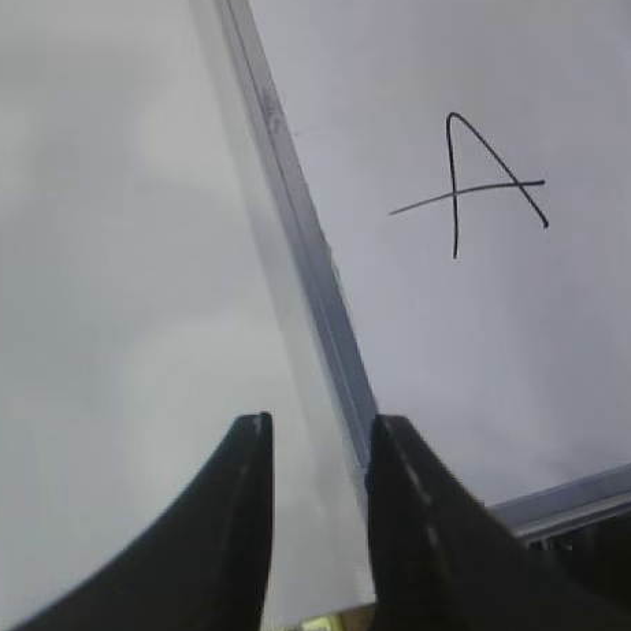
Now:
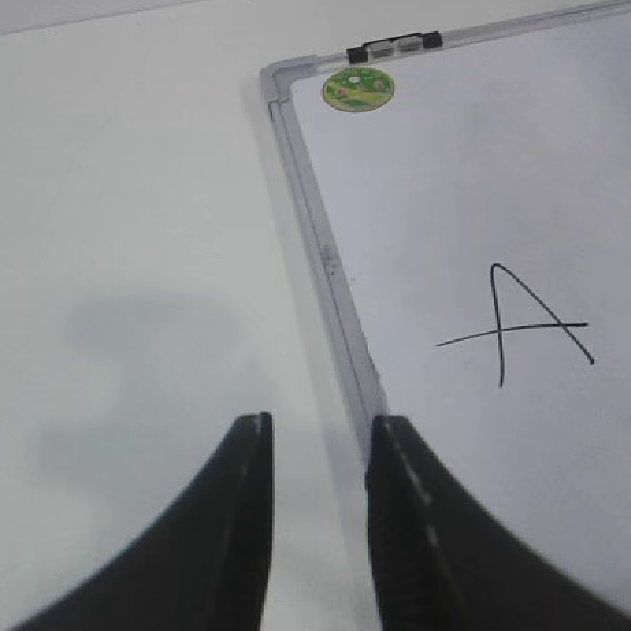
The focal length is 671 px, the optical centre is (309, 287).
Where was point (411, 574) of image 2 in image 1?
on the gripper
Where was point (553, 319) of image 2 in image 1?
[510, 178]
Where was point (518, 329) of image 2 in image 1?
[474, 190]
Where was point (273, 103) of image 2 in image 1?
out of view
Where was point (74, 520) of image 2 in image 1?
[27, 418]
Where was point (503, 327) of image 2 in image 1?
[458, 189]
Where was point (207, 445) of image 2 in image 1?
[156, 333]
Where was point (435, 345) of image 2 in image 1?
[389, 213]
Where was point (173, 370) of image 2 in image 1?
[108, 251]
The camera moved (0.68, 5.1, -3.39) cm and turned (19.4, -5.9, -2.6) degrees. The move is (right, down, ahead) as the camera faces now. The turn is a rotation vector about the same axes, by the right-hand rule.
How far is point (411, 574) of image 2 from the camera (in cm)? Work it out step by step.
In image 1: it moves with the camera, so can't triangulate
Depth by eye: about 8.4 cm
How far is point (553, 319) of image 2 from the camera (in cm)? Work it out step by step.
In image 1: (510, 178)
Lens distortion: small
Without the rotation = (510, 178) rotated by (-19.4, 5.9, 2.6) degrees = (589, 419)
Parallax in y = 419 - 319 = 100 px
Pixels from centre = 419 - 287 = 132 px
Depth = (focal length * move down - pixels from centre * move ahead) / parallax = (671 * 5.1 - 132 * (-3.39)) / 100 = (3422.1 - (-447.48)) / 100 = 3869.58 / 100 = 38.7 cm
